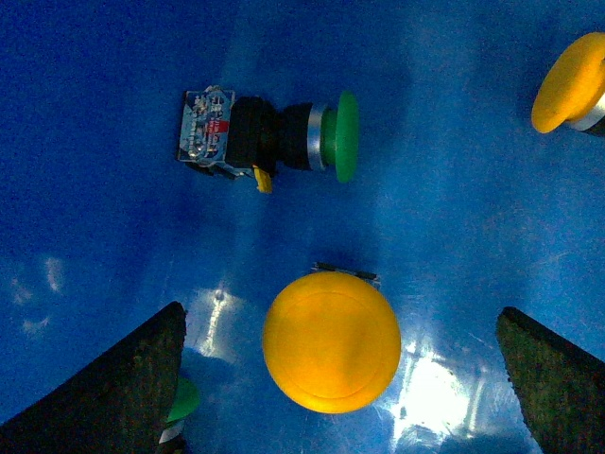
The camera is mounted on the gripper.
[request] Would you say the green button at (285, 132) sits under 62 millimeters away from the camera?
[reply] no
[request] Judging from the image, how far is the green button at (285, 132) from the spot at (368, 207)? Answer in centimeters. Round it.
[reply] 6
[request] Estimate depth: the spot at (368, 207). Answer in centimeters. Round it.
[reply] 18
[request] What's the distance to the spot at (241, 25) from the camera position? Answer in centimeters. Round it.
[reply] 20
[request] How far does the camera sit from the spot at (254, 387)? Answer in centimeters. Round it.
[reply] 18
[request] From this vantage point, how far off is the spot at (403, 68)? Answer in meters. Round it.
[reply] 0.18
